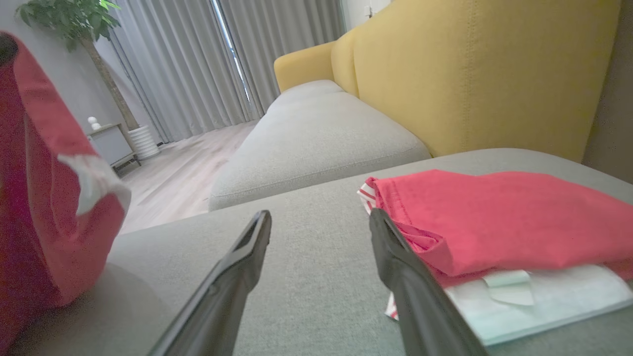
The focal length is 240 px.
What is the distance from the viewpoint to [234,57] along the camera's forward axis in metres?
3.168

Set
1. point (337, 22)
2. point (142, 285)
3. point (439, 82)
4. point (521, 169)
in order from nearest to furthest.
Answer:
1. point (142, 285)
2. point (521, 169)
3. point (439, 82)
4. point (337, 22)

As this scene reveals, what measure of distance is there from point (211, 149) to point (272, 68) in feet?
4.981

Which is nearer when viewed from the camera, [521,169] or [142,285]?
[142,285]

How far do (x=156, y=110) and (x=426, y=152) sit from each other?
3.939 metres

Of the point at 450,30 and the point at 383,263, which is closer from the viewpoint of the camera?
the point at 383,263

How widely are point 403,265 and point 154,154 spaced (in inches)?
140.44

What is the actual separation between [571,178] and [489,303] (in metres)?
0.245

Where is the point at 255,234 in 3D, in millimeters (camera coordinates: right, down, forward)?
(-23, 14, 91)

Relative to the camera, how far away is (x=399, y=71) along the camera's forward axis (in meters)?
0.700

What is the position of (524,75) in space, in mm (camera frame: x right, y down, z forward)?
(372, -218, 418)

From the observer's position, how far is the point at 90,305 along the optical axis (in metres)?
0.253

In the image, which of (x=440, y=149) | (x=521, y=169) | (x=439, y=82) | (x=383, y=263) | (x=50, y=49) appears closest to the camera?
(x=383, y=263)

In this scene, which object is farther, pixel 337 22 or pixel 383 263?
pixel 337 22

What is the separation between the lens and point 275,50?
314.8 cm

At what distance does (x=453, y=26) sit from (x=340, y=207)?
405 mm

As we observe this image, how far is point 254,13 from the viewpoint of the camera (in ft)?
9.678

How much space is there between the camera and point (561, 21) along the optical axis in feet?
1.235

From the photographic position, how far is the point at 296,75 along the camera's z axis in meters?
2.532

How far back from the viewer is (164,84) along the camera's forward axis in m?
3.254

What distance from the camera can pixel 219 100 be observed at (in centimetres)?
339.9

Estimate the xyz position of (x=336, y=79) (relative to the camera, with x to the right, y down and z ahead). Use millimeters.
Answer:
(181, -1093, 2238)

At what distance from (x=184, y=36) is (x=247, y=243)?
3948 mm
